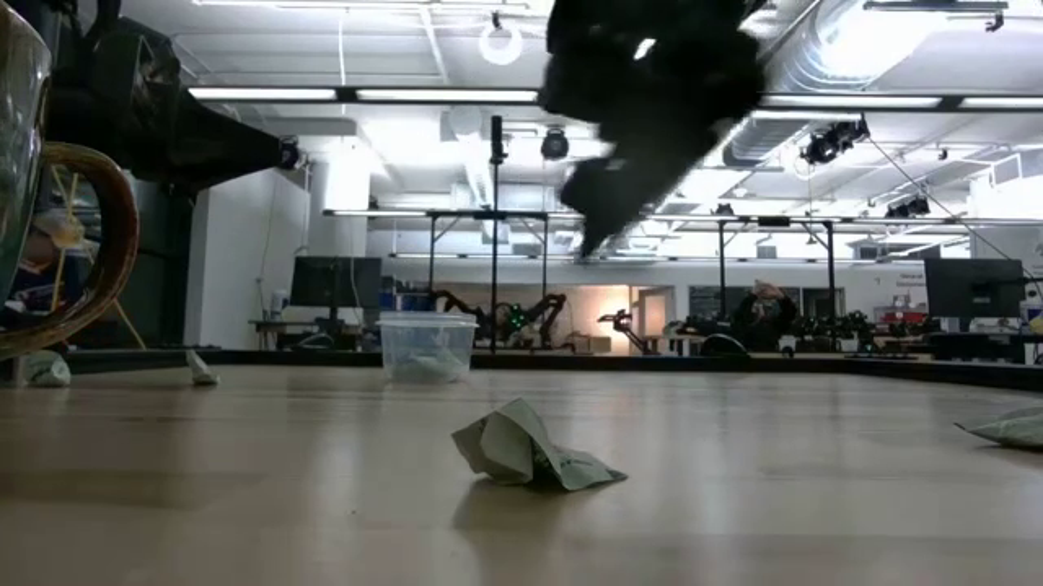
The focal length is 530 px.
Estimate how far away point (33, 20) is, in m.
0.374
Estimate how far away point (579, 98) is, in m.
0.364
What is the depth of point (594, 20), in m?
0.330
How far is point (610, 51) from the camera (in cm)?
33.1
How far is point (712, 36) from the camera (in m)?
0.278
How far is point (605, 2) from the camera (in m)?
0.383
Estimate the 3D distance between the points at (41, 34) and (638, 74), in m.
0.422
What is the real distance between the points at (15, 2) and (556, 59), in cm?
37.4
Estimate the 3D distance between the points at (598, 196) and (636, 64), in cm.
9.0
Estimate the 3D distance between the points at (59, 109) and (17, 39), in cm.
5.7
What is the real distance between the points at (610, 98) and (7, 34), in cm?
41.2
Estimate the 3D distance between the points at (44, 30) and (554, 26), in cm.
36.9
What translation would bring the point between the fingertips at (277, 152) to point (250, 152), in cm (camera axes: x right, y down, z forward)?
-1.0, 0.7, -2.5
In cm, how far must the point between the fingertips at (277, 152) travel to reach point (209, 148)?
5.6
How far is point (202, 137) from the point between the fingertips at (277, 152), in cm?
5.7
